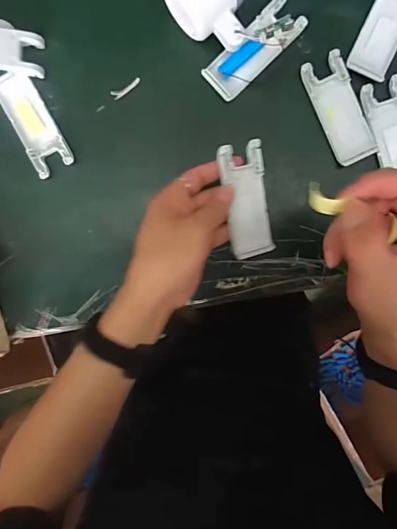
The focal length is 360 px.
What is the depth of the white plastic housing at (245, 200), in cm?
34.1
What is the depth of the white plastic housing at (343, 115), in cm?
35.2
